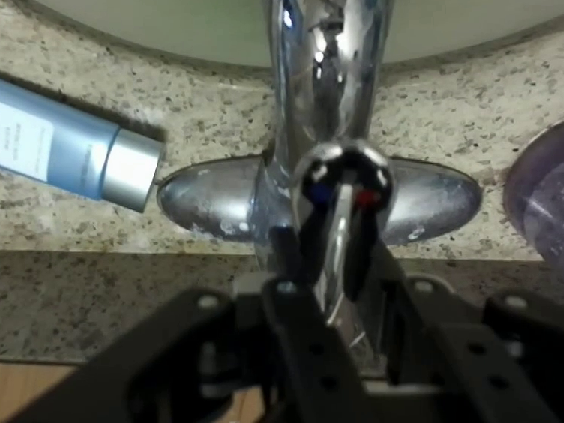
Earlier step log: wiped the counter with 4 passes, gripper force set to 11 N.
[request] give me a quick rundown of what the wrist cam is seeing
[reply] Looking down at a chrome tap on a speckled stone counter, with part of a pale basin at the top edge. A blue tube with a silver cap is on the left and a purplish, rounded object is cut off at the right edge. The dark gripper fingers are at the bottom, over the tap's lever.
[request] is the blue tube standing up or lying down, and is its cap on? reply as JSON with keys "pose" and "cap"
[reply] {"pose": "lying down", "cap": "on"}
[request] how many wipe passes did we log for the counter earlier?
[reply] We logged 4 passes on the counter.
[request] If I drew a straight line from the chrome tap located at (329,59) to the blue tube located at (21,128), how long would it be?
[reply] 155 mm
[request] What's the 3D distance the surface at (463,295) to the surface at (178,334)?
[reply] 213 mm
